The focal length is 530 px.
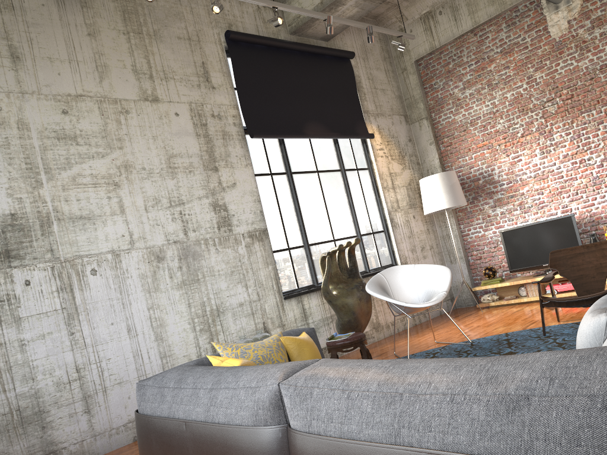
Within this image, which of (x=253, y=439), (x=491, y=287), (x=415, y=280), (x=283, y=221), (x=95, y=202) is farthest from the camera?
(x=491, y=287)

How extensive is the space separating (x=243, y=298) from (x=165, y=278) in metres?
1.01

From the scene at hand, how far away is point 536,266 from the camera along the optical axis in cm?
783

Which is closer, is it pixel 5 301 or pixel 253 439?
pixel 253 439

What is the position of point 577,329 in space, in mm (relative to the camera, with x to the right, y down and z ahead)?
(2788, 863, 5354)

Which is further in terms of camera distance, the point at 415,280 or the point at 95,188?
the point at 415,280

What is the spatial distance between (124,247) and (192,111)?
6.33 ft

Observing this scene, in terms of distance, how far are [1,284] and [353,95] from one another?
581 cm

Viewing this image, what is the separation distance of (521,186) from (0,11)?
7165 mm

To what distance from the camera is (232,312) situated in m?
6.11

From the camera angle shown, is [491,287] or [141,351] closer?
[141,351]

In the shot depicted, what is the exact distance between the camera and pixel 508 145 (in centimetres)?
821

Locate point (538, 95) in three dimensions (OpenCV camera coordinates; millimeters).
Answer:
(3489, -2218, 7800)

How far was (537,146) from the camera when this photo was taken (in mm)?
7913

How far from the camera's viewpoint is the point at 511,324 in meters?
6.44

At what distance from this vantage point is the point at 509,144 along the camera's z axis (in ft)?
26.9

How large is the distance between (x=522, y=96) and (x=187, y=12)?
16.5ft

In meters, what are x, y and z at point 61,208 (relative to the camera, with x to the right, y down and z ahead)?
(-2.33, -0.35, 5.08)

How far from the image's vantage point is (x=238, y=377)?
2.31 metres

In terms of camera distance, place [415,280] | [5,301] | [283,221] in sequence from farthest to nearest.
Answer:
[283,221], [415,280], [5,301]

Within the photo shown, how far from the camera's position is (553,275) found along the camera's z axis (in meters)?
5.81

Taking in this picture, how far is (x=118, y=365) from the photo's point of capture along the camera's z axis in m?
5.13

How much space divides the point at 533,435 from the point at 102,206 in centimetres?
494
